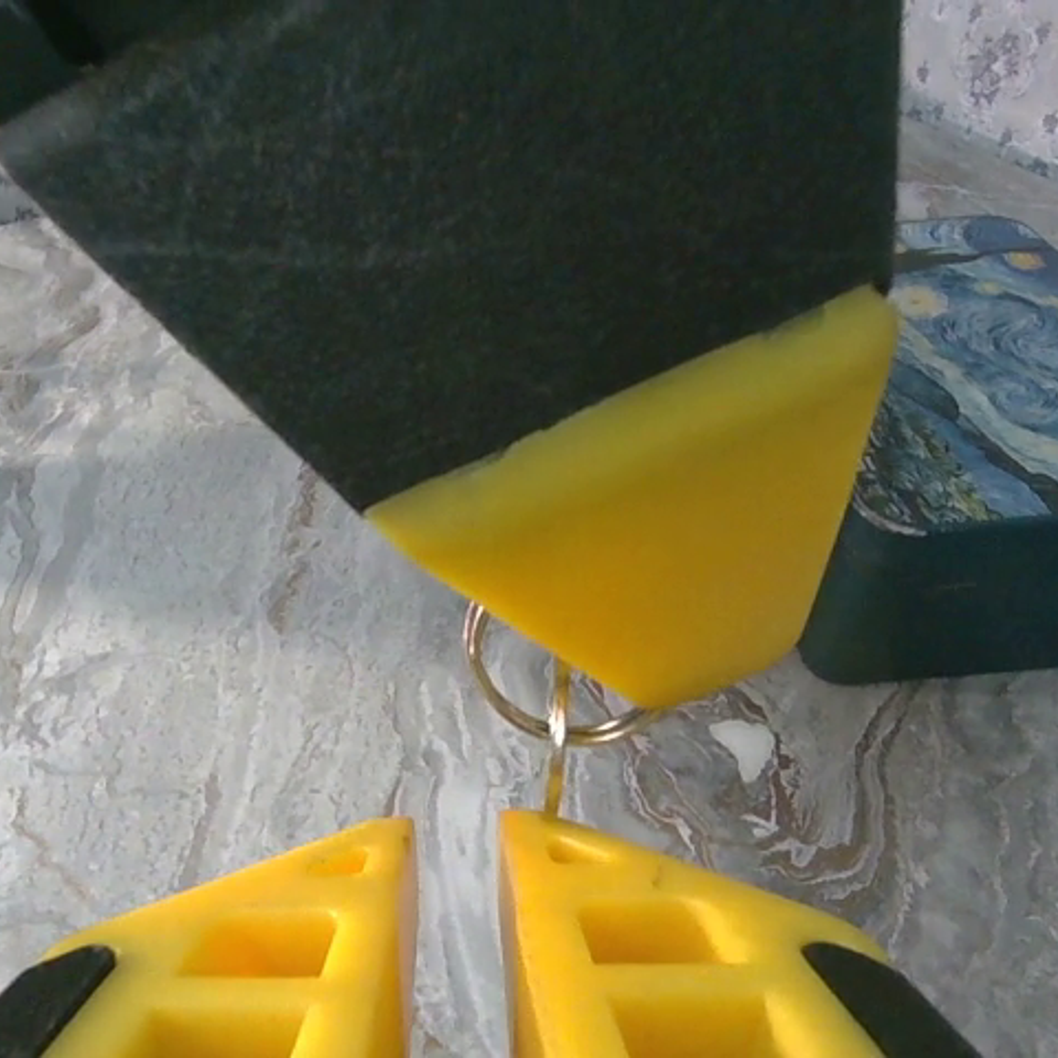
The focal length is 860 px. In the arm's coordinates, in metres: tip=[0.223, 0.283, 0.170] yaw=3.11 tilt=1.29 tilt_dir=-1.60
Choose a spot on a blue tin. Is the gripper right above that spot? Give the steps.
Blue tin: at (1006, 499)
Where the gripper would land: (461, 855)
Offset right in the image ≈ 0.150 m
Offset up in the image ≈ 0.133 m
Image right, in the arm's axes = (cos(yaw), sin(yaw)) = (cos(3.11), sin(3.11)) = (-1.000, 0.032)
Image up, in the arm's axes = (-sin(yaw), cos(yaw)) = (-0.032, -1.000)
Move = offset right × image right + offset up × image up = 0.150 × (-1.000, 0.032) + 0.133 × (-0.032, -1.000) = (-0.154, -0.128) m
New position = tip + move = (0.223, 0.283) + (-0.154, -0.128) = (0.069, 0.155) m
Distance to move = √((-0.154)² + (-0.128)²) = 0.200 m
Lined up (within 0.02 m)? 0.200 ≥ 0.02, so no
